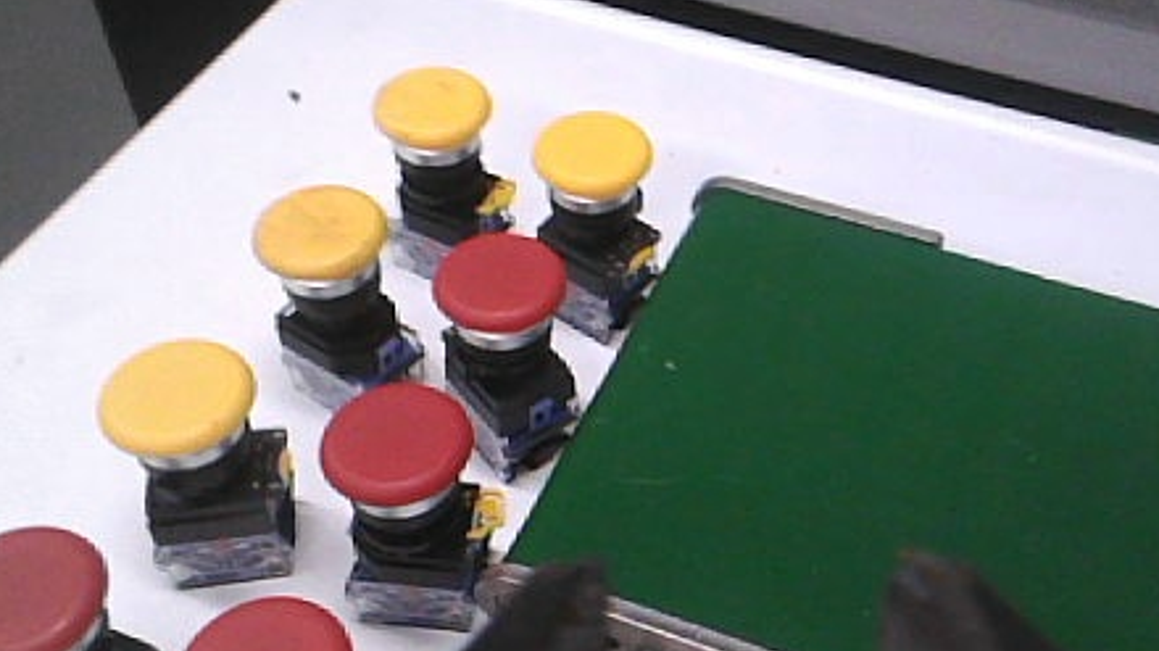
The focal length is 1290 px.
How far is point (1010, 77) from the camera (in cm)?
55.7
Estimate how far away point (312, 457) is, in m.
0.415
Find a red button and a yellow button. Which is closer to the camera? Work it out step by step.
Red button: pixel (22, 596), depth ≈ 29.7 cm
Yellow button: pixel (175, 399), depth ≈ 33.5 cm
Comparison: 29.7 < 33.5
Closer to the camera: red button
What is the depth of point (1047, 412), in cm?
36.0
